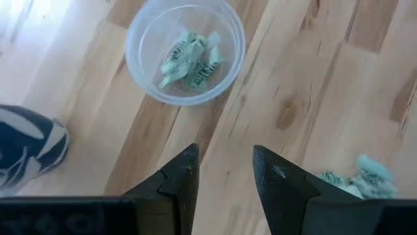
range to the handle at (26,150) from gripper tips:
0.18 m
